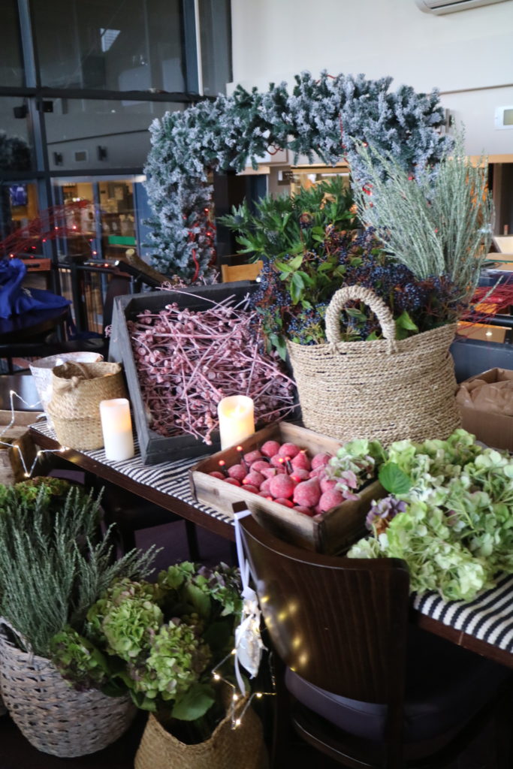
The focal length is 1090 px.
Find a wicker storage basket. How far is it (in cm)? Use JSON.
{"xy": [377, 380], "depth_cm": 242.5}
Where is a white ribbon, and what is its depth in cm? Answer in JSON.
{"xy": [249, 616], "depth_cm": 232.3}
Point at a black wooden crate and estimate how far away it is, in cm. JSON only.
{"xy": [125, 356], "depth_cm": 278.6}
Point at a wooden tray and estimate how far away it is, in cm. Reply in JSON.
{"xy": [282, 516], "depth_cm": 228.4}
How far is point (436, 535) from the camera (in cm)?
212.2
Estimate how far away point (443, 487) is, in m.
2.190
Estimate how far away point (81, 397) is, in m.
2.751
